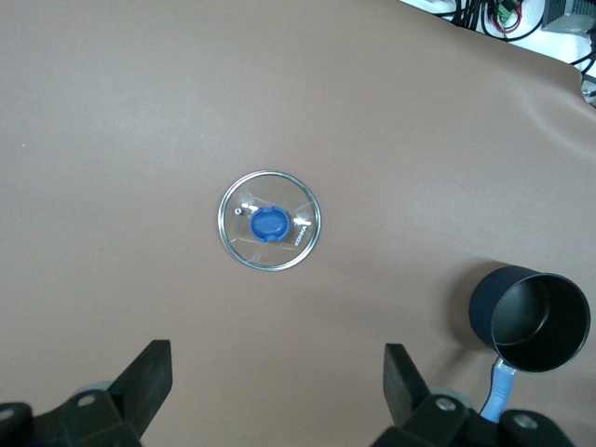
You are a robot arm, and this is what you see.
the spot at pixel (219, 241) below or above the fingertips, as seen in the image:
Above.
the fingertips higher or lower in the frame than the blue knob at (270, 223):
Lower.
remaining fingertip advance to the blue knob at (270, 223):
0.405 m.
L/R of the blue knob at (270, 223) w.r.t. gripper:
Left.
